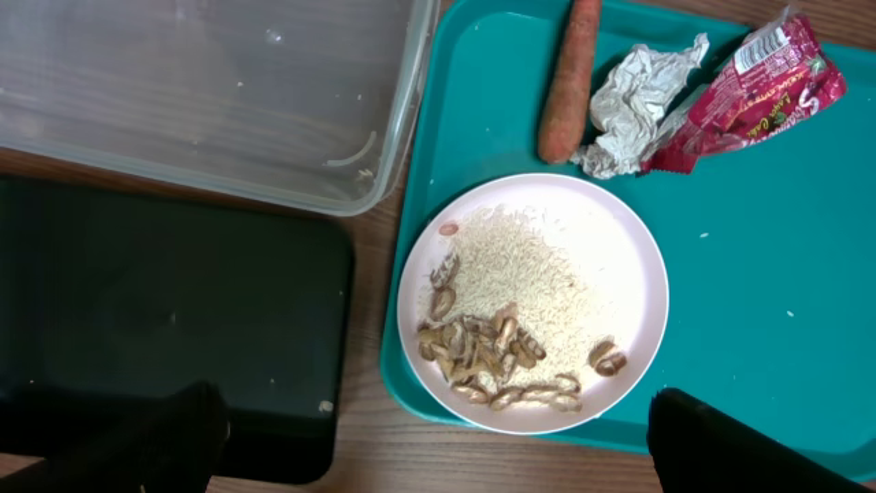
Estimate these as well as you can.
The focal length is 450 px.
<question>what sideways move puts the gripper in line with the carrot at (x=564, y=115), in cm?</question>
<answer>About 7.8cm right.</answer>
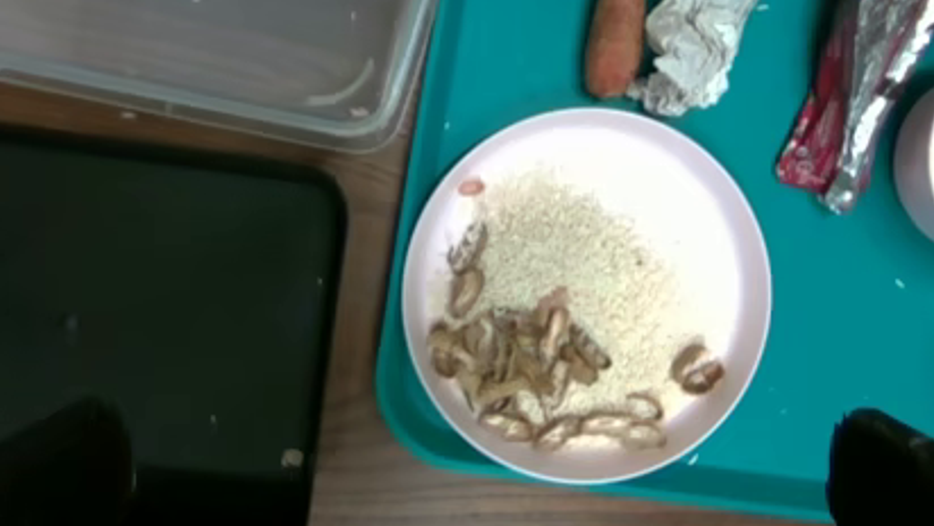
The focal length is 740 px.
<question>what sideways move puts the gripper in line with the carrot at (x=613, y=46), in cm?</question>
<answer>About 6.4cm right.</answer>
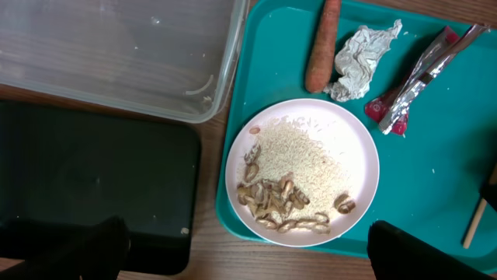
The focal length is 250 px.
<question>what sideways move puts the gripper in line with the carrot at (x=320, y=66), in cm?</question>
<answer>About 7.8cm right.</answer>
